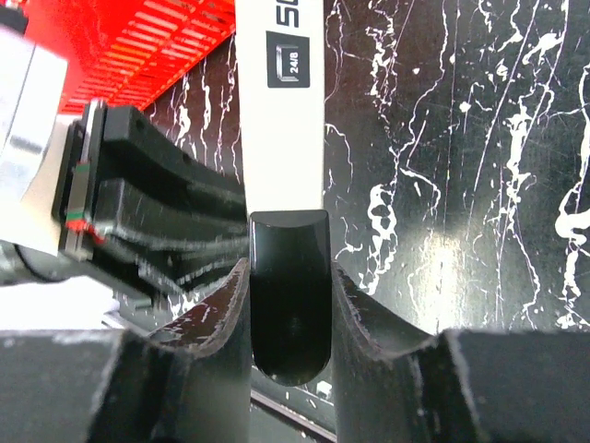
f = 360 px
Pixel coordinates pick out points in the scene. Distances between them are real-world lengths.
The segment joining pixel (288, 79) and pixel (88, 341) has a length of 9.6 cm.
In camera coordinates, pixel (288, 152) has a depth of 11.5 cm.
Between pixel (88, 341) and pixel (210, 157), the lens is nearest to pixel (88, 341).
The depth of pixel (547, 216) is 22.1 cm.
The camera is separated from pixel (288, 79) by 11.0 cm.
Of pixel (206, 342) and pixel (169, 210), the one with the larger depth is pixel (169, 210).
